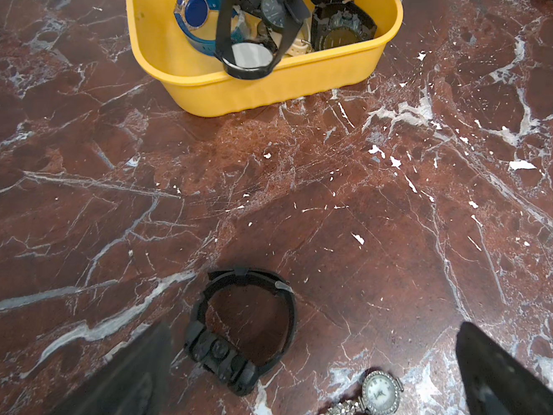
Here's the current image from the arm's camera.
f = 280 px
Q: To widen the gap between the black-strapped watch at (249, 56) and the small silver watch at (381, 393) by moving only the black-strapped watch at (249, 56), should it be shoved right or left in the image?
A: left
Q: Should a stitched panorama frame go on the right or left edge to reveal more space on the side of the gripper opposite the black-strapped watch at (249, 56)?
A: right
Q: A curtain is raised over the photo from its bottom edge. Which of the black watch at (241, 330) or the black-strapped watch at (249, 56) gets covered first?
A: the black watch
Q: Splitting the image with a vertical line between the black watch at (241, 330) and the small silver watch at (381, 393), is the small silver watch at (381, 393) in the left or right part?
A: right
